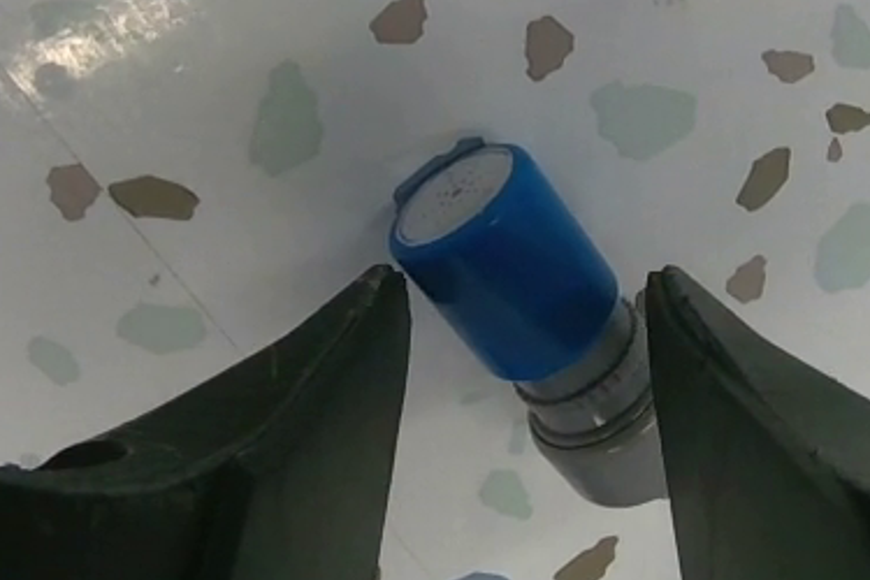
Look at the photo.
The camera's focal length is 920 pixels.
[request] Estimate the actual length of the stubby blue cylinder. Measure in mm.
[reply] 42 mm.
[request] The stubby blue cylinder less wide than 50 mm? (Y/N)
[reply] Y.
